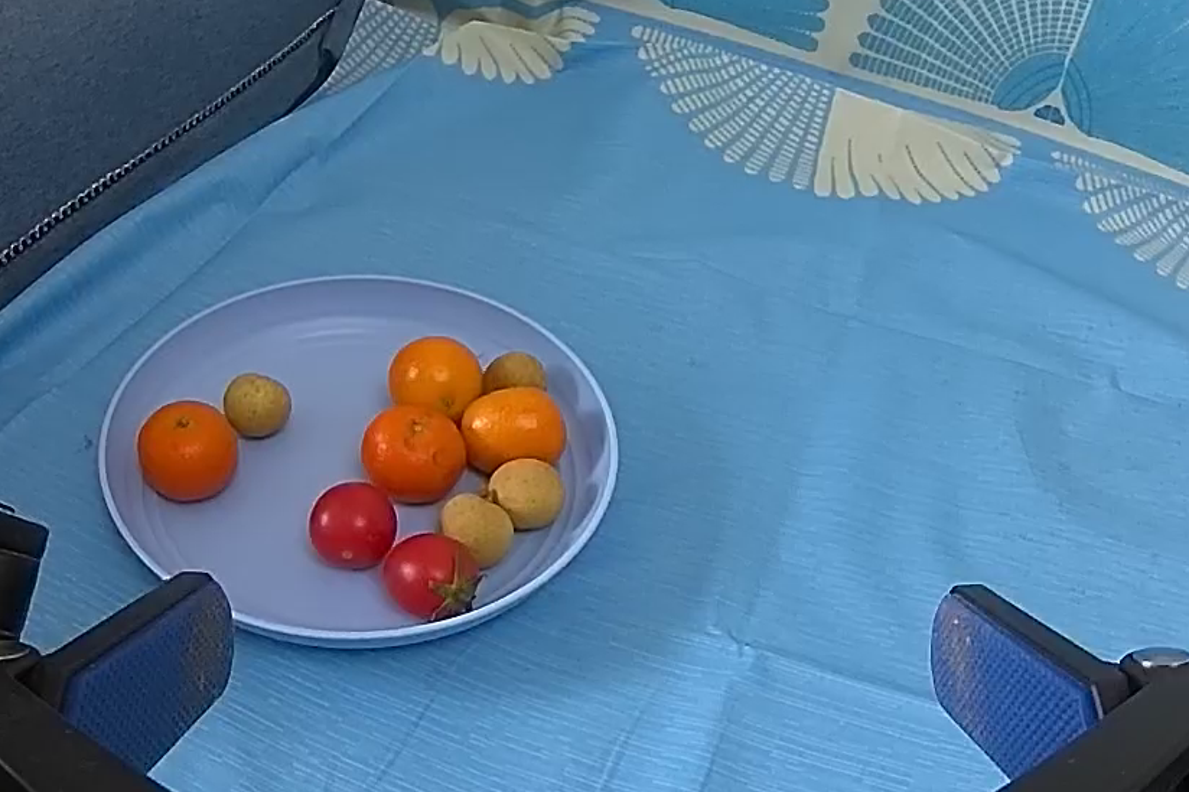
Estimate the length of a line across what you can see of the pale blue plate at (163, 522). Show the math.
Physical span ≈ 19.2 cm
Edge pixels: (95, 462), (618, 462)
Span in pixels = 618 - 95 = 523 px
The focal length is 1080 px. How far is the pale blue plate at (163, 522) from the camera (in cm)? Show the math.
Depth = focal length · physical span / span in pixels = 1080 · 19.2 / 523 = 39.6 cm
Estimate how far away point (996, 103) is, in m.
0.665
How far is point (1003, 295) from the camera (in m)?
0.528
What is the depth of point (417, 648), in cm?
34.1
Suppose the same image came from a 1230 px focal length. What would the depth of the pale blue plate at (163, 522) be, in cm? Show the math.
Depth = focal length · physical span / span in pixels = 1230 · 19.2 / 523 = 45.2 cm
